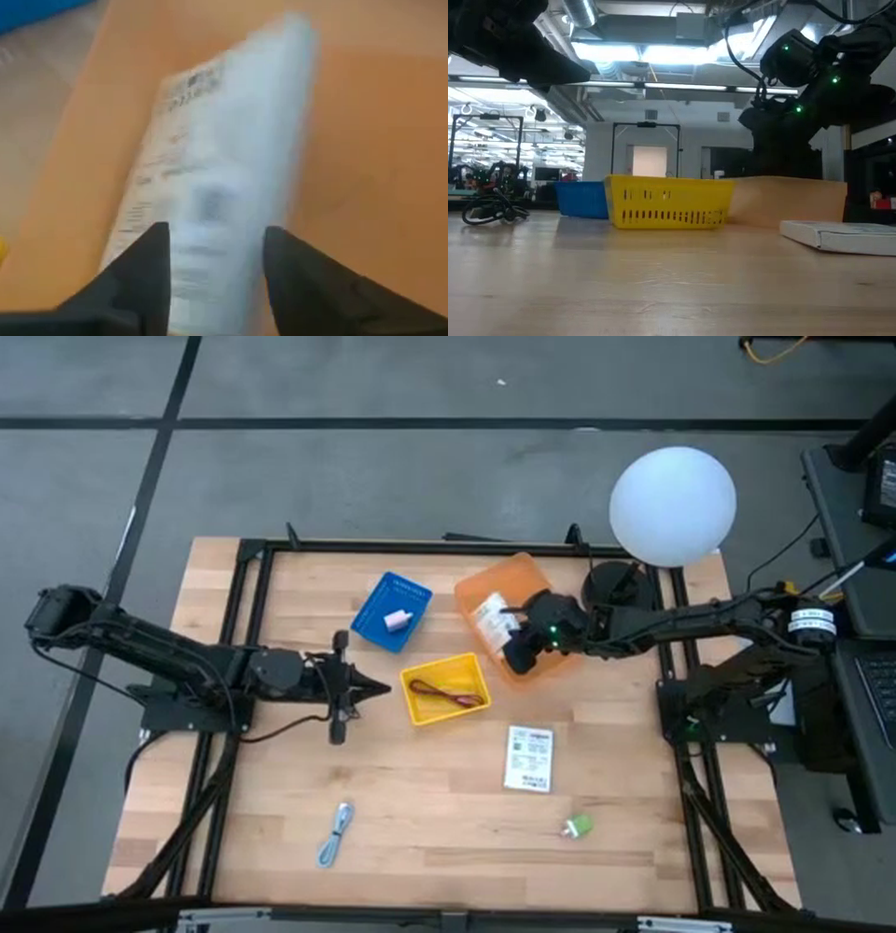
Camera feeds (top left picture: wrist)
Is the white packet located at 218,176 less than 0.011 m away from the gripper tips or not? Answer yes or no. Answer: No
